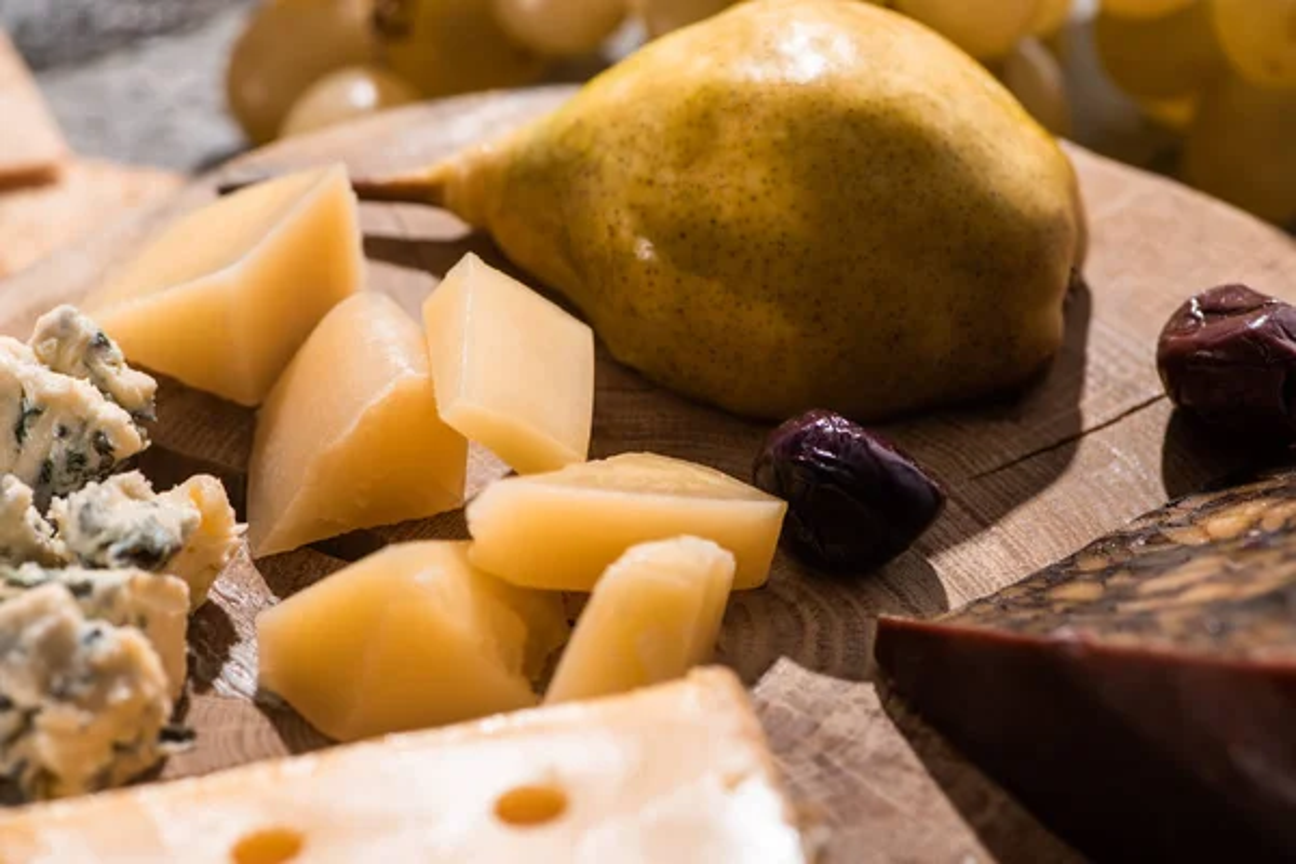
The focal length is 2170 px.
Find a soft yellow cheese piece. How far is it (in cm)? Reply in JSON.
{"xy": [616, 519], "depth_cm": 26.2}
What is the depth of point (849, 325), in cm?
29.7
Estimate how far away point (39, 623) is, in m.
0.238
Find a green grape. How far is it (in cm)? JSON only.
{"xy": [346, 98], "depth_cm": 39.6}
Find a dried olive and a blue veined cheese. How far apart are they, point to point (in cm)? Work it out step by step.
Dried olive: pixel (845, 491), depth ≈ 27.0 cm
Blue veined cheese: pixel (152, 528), depth ≈ 25.8 cm
Gap in the image plane ≈ 8.4 cm
Depth gap = 27.0 − 25.8 = 1.2 cm
Distance = √(gap in the image plane² + depth gap²) = √(8.4² + 1.2²) = 8.5 cm
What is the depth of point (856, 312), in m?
0.296
